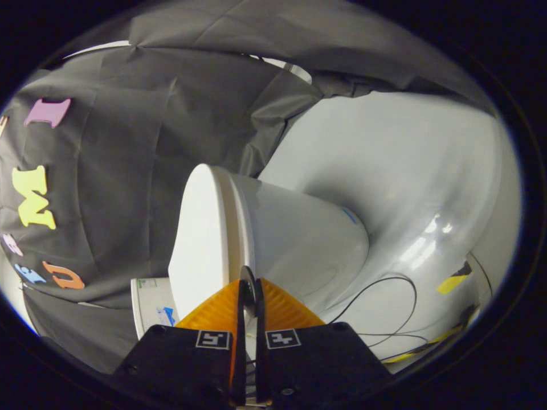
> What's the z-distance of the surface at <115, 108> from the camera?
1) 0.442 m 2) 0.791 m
1
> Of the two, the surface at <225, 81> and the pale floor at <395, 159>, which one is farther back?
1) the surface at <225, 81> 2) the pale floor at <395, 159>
1
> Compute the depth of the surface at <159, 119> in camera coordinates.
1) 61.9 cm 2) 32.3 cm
1
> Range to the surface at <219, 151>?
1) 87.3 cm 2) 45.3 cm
1
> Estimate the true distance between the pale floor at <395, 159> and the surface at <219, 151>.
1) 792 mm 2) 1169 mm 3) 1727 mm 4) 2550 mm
1
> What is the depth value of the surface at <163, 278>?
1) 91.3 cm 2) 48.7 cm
2
